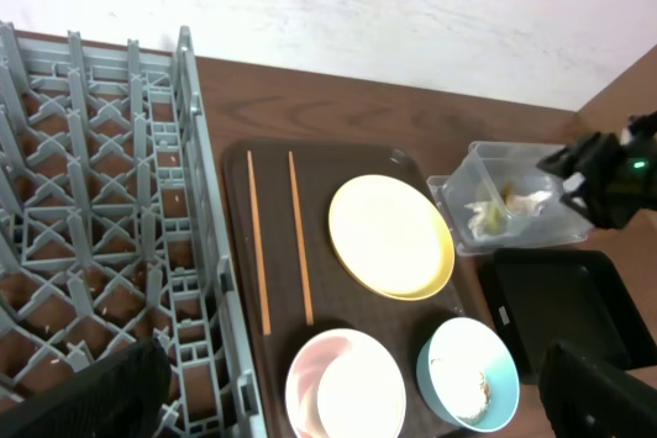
Q: If you want to line up with the chopstick located at (294, 193), is it a left or a right move?
A: Left
Q: How far should I advance the hand so its fingertips are level with the chopstick located at (294, 193)?
A: ~41 centimetres
